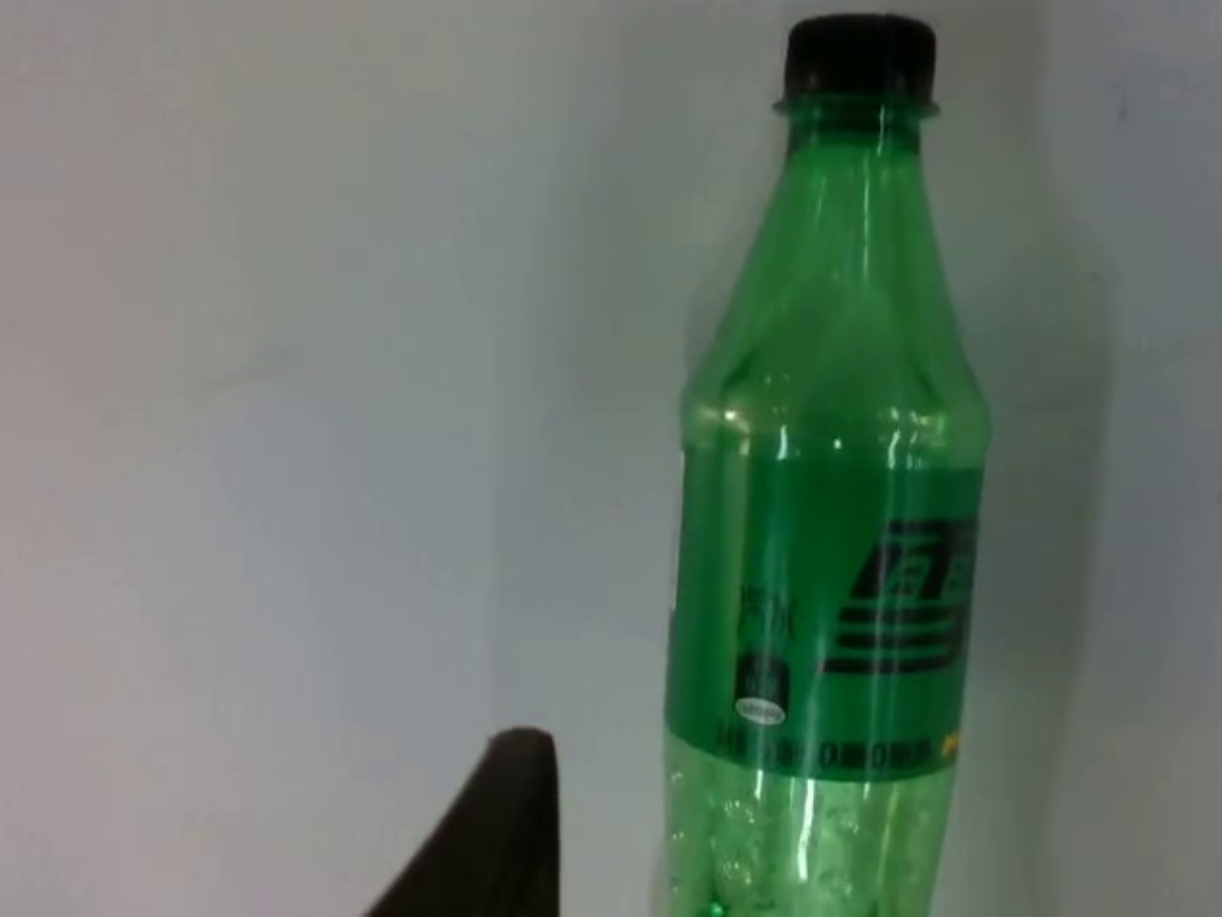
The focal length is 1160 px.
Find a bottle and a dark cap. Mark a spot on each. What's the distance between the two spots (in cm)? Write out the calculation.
Bottle: pixel (837, 411), depth ≈ 21.7 cm
Dark cap: pixel (850, 52), depth ≈ 22.2 cm
Offset in the image plane ≈ 6.8 cm
Depth offset = 22.2 - 21.7 = 0.5 cm
Distance = √(offset in the image plane² + depth offset²) = √(6.8² + 0.5²) = 6.8 cm
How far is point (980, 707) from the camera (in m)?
0.27
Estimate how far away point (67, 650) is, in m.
0.31
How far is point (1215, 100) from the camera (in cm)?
25.0
